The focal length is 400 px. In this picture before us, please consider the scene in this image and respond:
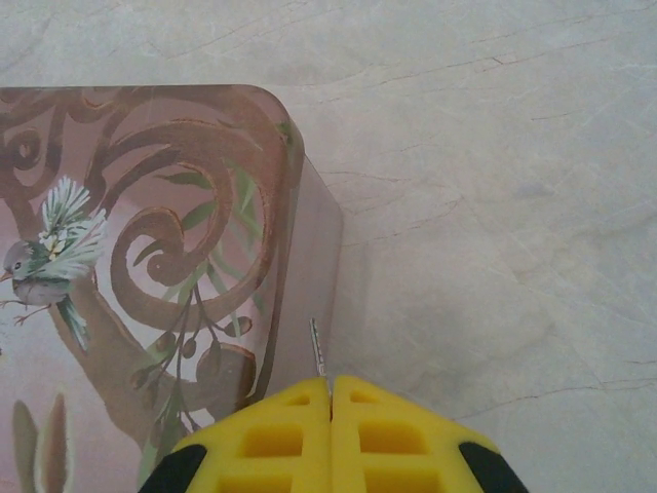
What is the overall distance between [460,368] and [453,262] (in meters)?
0.041

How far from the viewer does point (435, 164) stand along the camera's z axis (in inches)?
6.75

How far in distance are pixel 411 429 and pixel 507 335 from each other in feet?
0.323

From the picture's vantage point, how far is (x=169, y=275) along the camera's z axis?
8.7 centimetres

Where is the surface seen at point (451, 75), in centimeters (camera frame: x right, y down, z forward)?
(5.6, -7.6, 17.8)

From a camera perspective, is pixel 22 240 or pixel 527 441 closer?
pixel 22 240

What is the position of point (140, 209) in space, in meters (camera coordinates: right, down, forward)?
(-0.042, -0.009, 0.092)

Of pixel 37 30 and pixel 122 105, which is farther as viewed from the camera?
pixel 37 30

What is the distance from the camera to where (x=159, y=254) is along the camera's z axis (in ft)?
0.291

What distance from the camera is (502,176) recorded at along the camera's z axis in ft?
0.538

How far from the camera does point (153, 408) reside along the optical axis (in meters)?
0.081

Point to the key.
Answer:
[318,351]

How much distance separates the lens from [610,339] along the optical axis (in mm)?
144

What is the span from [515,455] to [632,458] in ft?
0.120

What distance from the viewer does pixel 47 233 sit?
0.095 meters

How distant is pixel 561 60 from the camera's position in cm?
16.8

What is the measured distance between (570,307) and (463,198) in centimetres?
5.7

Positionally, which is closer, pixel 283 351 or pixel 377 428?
pixel 377 428
